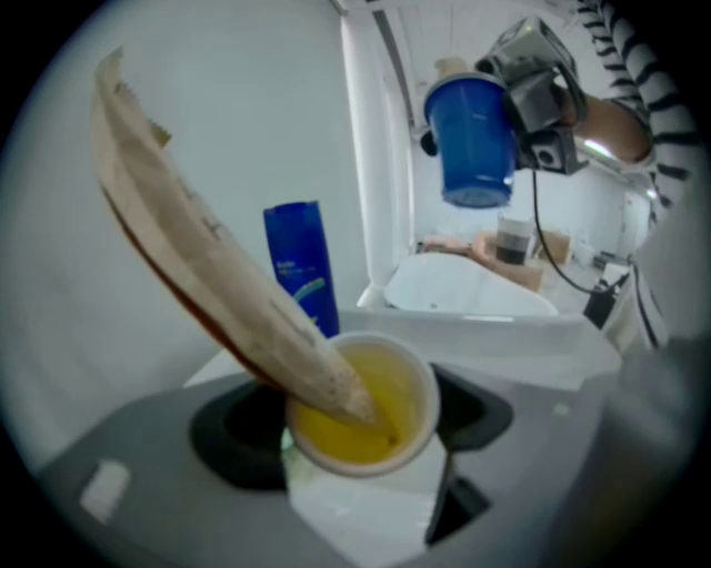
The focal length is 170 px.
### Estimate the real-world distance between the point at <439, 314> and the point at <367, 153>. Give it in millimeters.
954 mm

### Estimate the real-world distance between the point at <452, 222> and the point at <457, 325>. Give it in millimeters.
3997 mm

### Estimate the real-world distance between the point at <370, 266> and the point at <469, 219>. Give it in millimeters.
3358 mm

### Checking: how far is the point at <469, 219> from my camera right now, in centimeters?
309.9 cm

